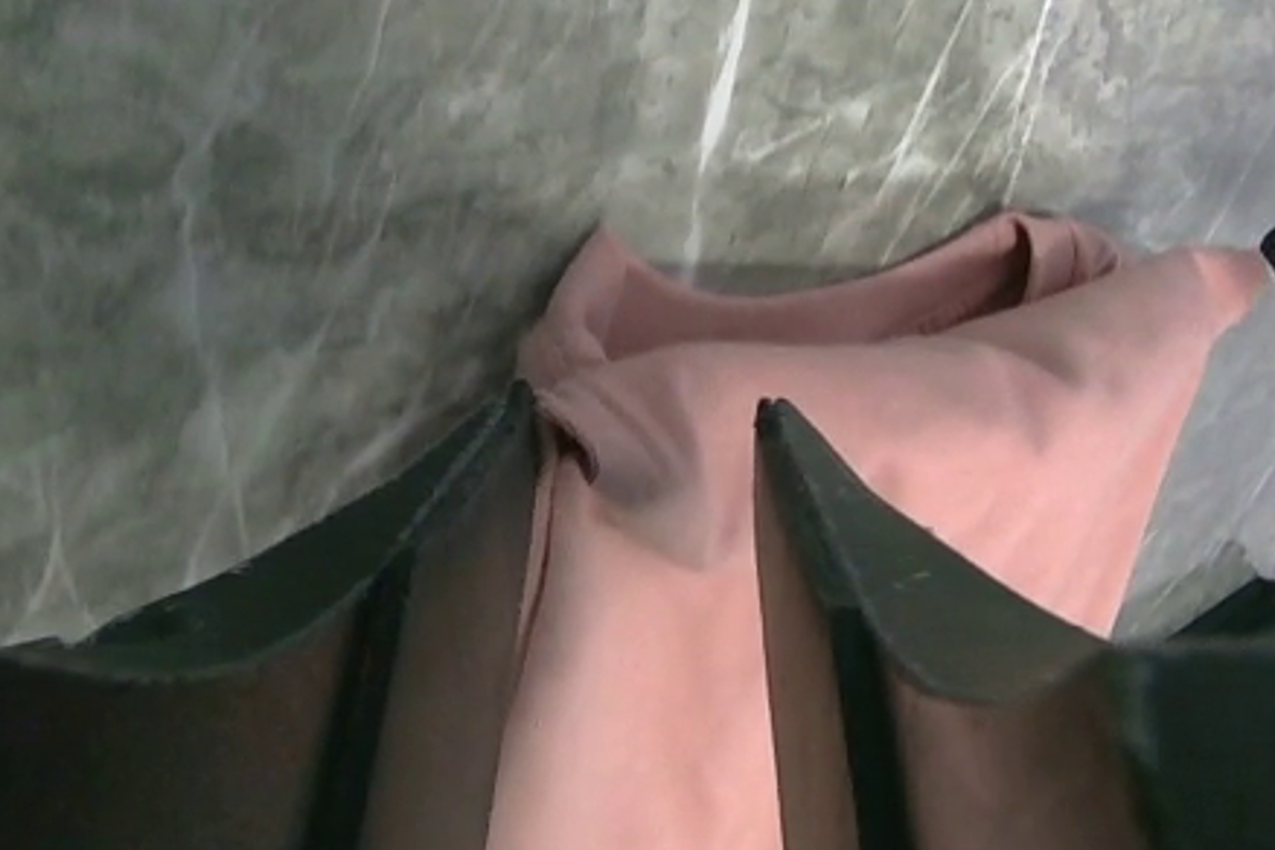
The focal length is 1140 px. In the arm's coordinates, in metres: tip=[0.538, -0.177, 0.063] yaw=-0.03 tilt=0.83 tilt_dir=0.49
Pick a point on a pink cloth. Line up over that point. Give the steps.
Pink cloth: pixel (999, 379)
Where the gripper would land: (458, 295)
Gap right in the image ≈ 0.082 m
Gap up in the image ≈ -0.029 m
Image right, in the arm's axes = (cos(yaw), sin(yaw)) = (cos(-0.03), sin(-0.03)) = (1.000, -0.030)
Image up, in the arm's axes = (-sin(yaw), cos(yaw)) = (0.030, 1.000)
Move = gap right × image right + gap up × image up = 0.082 × (1.000, -0.030) + (-0.029) × (0.030, 1.000) = (0.081, -0.031) m
New position = tip + move = (0.538, -0.177) + (0.081, -0.031) = (0.619, -0.208) m
Distance to move = √(0.081² + (-0.031)²) = 0.087 m
Lined up before the move (within 0.02 m)? 0.087 ≥ 0.02, so no
